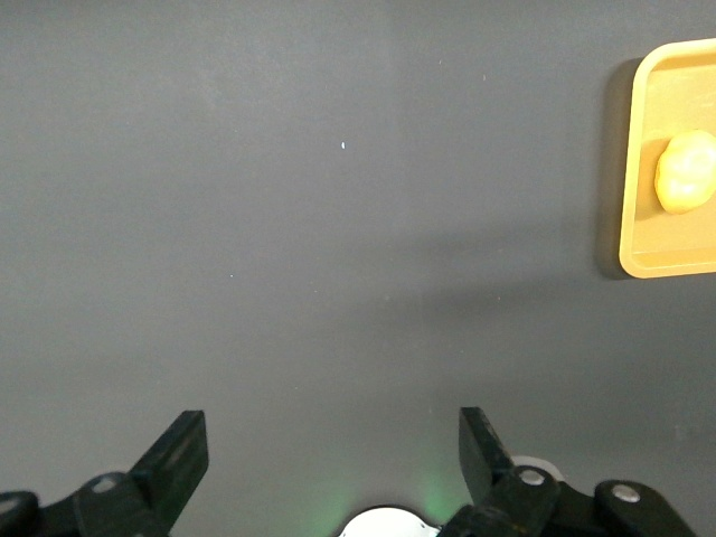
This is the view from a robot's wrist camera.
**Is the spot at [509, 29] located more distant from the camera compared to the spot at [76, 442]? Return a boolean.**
False

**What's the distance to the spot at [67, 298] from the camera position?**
About 573 millimetres

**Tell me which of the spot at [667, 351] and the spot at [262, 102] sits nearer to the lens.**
The spot at [262, 102]

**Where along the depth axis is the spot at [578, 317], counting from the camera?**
About 579 millimetres

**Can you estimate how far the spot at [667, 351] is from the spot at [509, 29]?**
About 474 millimetres

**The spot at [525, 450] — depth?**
About 644 millimetres

